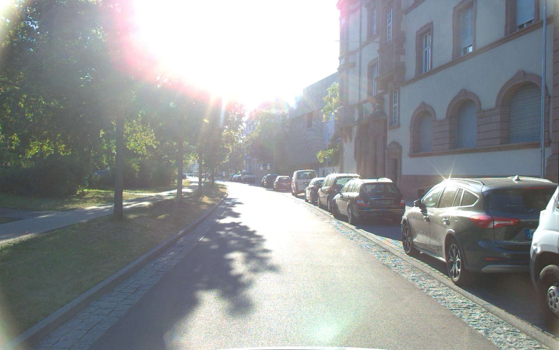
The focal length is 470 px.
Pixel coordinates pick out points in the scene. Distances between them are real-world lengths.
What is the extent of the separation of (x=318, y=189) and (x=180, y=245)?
16.1 metres

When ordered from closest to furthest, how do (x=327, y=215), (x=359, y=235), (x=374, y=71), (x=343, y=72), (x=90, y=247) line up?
(x=90, y=247) → (x=359, y=235) → (x=327, y=215) → (x=374, y=71) → (x=343, y=72)

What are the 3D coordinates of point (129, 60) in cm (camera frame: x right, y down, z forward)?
(-394, -270, 1198)

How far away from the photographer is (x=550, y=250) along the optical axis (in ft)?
16.5

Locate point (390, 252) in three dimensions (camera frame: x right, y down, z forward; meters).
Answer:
(2.27, 1.63, 10.08)

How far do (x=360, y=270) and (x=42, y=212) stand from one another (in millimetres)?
11849

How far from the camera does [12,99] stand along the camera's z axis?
974 inches

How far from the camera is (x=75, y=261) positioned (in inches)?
298

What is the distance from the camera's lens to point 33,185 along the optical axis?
19310mm

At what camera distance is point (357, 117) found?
36.6m

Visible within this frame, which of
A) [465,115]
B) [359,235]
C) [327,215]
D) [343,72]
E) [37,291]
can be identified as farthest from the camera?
[343,72]

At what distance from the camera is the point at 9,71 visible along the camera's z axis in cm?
2575

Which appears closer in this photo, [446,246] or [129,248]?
[446,246]

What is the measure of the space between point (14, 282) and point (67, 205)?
12.7m

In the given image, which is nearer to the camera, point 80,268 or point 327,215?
point 80,268

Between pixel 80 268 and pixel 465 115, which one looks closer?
pixel 80 268

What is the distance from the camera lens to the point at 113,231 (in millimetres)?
10566

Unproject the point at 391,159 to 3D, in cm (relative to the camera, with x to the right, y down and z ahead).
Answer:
(696, -75, 3035)

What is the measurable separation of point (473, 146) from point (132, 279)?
61.2 ft

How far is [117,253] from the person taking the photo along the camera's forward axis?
8387 mm

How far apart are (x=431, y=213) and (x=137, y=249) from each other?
17.9 feet

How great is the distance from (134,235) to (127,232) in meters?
0.34

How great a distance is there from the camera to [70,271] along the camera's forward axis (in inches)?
269
